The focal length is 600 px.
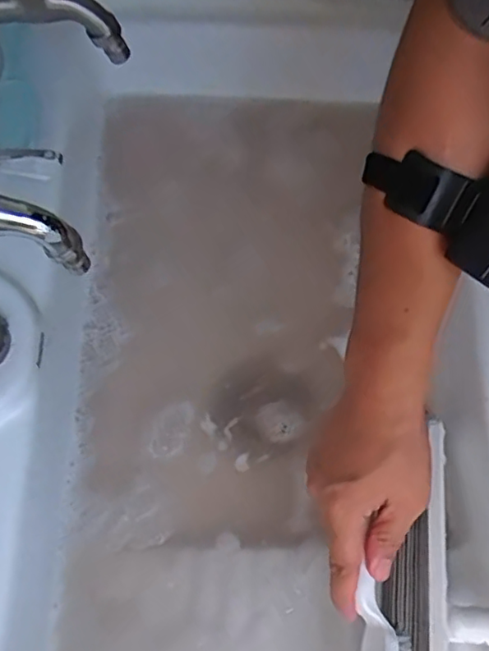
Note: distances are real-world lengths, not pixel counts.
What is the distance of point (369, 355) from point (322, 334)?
207 millimetres

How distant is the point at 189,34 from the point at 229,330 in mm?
314

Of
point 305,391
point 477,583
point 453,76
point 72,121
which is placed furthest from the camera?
point 72,121

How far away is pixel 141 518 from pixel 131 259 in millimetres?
265

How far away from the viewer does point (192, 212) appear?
2.223 ft

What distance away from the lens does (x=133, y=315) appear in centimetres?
61.7

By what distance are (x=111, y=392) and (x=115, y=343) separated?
5.0 cm

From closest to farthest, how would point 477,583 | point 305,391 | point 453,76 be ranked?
point 453,76, point 477,583, point 305,391

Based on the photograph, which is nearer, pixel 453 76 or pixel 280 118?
pixel 453 76

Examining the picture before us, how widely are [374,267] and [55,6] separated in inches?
10.24

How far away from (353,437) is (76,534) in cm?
28.5

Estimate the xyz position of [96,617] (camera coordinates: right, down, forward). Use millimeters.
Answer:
(-130, 259, 511)

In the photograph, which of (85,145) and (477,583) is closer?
(477,583)

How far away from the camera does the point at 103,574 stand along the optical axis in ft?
1.71

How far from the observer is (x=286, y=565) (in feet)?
1.71

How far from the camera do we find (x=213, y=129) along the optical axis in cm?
71.2

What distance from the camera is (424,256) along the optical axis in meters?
0.37

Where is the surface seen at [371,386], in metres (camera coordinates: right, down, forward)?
(0.085, 0.042, 0.394)

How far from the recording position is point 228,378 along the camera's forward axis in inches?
23.50

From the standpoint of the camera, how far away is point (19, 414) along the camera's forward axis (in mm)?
488

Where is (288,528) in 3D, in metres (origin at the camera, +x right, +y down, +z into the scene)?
(0.041, 0.189, 0.535)

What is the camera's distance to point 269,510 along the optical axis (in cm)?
54.1

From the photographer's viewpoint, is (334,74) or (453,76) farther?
(334,74)
